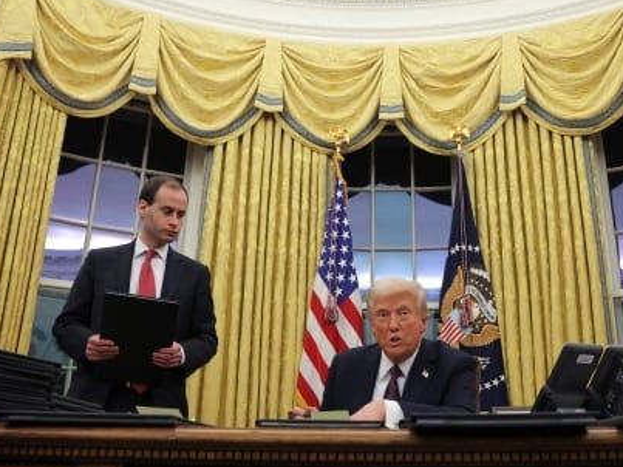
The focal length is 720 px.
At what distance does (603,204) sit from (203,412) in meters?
3.14

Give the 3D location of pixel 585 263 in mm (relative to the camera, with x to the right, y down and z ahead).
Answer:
(1832, 202, 4725)

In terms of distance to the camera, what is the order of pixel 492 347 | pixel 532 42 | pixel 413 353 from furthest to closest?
pixel 532 42 → pixel 492 347 → pixel 413 353

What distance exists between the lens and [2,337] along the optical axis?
14.5 ft

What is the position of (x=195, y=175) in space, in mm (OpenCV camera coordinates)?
(-883, -444, 5600)

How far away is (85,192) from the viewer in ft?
17.8

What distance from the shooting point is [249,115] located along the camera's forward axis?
5.48 metres

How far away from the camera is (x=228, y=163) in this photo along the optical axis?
17.5 feet

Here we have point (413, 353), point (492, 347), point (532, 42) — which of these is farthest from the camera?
point (532, 42)

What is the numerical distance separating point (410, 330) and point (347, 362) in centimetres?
31

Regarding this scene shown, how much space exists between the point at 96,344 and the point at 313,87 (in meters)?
3.83

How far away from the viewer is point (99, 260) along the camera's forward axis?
8.31ft

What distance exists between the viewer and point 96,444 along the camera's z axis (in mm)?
1212

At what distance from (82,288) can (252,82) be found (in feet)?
11.0

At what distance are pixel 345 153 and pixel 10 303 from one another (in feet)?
8.55

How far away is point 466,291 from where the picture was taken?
4720mm

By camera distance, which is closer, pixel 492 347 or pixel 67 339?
pixel 67 339

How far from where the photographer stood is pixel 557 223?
16.1 ft

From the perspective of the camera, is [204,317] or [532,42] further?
[532,42]

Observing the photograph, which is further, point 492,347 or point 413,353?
point 492,347

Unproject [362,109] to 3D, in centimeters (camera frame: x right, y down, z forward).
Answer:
(39, -96, 554)

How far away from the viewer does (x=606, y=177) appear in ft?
17.3

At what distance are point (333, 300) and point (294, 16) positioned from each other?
2525mm
